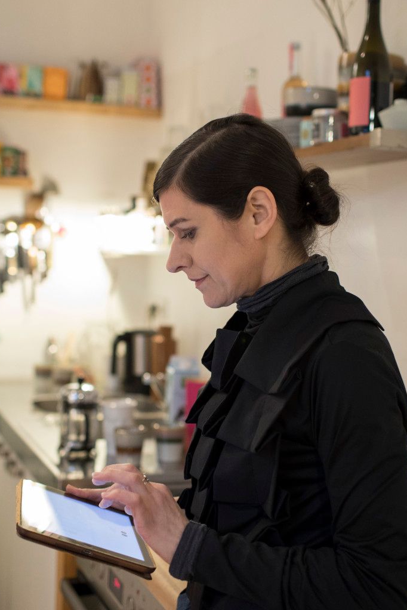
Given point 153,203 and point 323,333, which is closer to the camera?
point 323,333

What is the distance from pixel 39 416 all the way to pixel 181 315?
0.76 meters

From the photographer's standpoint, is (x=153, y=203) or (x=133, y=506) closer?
(x=133, y=506)

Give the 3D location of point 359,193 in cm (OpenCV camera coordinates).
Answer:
(39, -28, 214)

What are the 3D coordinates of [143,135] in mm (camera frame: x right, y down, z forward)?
(-269, -761, 3809)

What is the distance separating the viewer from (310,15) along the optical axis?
2.44 m

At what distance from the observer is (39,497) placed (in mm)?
1311

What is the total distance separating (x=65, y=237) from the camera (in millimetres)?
3685

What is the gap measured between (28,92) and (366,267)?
1910mm

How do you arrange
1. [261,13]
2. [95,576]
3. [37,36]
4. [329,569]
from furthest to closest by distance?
[37,36]
[261,13]
[95,576]
[329,569]

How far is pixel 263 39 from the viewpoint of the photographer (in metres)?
2.75

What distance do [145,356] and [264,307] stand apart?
7.27 ft

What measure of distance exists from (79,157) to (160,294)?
693 mm

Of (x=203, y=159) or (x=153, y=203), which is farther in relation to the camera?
(x=153, y=203)

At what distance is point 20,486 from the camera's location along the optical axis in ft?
4.33

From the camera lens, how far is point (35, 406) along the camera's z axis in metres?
3.10

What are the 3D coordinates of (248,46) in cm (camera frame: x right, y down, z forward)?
(15, -87, 286)

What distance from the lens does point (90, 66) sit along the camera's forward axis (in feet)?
11.8

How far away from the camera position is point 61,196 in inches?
144

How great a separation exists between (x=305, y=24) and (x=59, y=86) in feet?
4.52

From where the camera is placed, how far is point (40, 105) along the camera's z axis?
3.47 meters

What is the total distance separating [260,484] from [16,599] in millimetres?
2036

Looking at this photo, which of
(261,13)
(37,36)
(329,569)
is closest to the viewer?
(329,569)
